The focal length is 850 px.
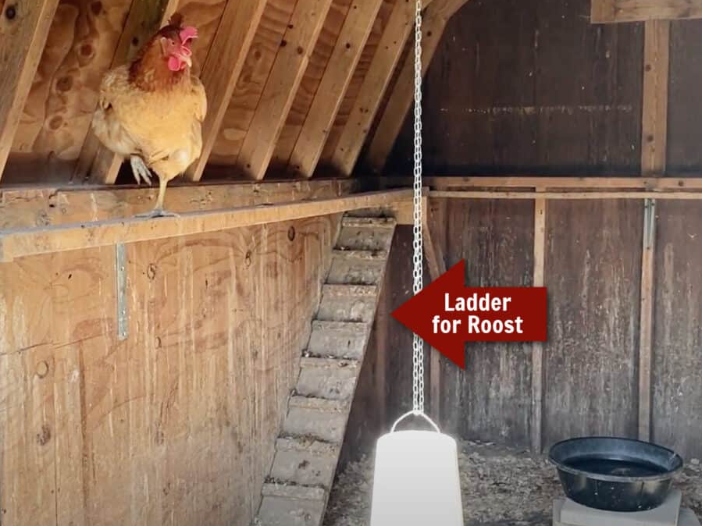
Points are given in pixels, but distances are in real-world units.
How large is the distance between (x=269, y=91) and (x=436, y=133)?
1.73m

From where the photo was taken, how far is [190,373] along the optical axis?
284cm

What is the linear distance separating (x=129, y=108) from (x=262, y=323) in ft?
5.01

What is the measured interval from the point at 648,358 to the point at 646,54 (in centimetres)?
148

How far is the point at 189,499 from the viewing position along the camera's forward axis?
2855 millimetres

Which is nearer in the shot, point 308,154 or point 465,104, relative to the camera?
point 308,154

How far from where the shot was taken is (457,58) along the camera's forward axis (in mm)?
4280

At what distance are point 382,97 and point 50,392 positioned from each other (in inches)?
83.6

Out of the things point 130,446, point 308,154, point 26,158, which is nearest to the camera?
point 26,158

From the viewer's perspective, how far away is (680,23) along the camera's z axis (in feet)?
13.0

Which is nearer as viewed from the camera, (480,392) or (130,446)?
(130,446)

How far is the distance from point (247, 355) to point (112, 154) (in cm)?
123

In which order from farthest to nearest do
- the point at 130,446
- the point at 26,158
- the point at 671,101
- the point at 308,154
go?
the point at 671,101 → the point at 308,154 → the point at 130,446 → the point at 26,158

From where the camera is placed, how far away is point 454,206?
14.6 feet

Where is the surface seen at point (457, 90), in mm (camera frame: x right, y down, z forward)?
(544, -875, 4309)

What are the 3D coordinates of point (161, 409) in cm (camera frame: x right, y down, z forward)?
(-59, 46, 267)

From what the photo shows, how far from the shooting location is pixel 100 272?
92.3 inches

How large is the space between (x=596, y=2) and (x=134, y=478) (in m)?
3.02

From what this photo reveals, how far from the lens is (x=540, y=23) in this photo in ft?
13.6

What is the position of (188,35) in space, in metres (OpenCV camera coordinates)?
(-0.36, -0.50, 1.88)

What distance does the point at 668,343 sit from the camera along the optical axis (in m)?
4.20

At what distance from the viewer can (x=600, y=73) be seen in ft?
13.5

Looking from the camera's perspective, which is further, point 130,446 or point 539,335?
point 539,335
